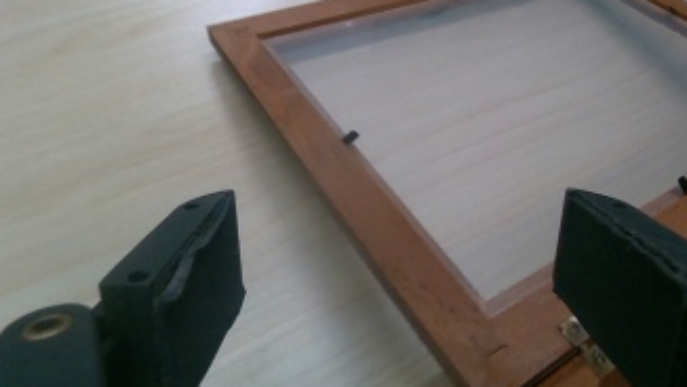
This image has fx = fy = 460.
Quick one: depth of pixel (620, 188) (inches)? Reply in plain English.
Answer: Looking through the camera, pixel (620, 188) is about 8.6 inches away.
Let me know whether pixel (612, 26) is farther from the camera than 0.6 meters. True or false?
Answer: False.
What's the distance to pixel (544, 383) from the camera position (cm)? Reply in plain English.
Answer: Relative to the camera, pixel (544, 383) sits at a depth of 11.5 centimeters.
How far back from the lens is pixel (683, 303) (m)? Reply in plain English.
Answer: Pixel (683, 303) lies at roughly 0.063 meters from the camera.
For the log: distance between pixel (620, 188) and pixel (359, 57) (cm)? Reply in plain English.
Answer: Straight-line distance, pixel (620, 188) to pixel (359, 57): 14.6 centimeters.
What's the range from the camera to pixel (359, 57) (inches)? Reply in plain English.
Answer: The depth of pixel (359, 57) is 9.5 inches.
